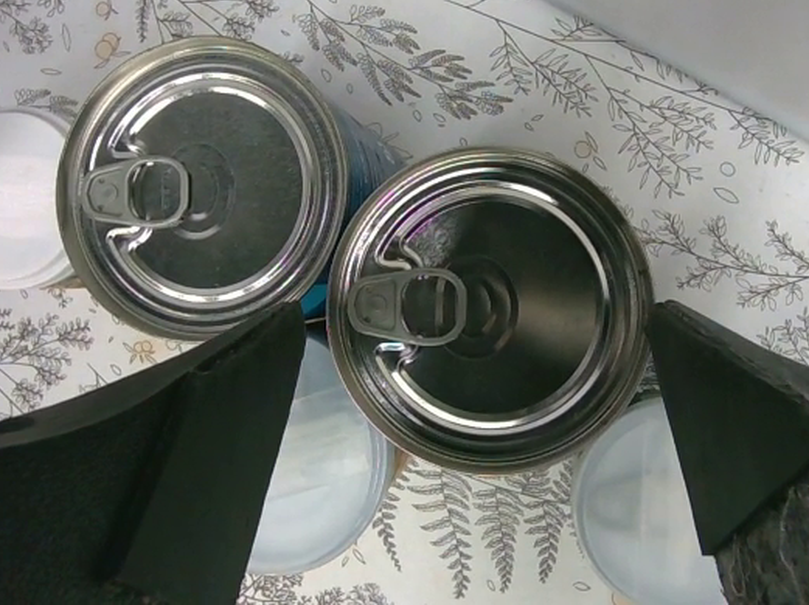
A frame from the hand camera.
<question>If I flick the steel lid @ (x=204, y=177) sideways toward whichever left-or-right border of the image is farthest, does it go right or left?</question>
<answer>right</answer>
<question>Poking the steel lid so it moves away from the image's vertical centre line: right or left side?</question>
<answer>right</answer>
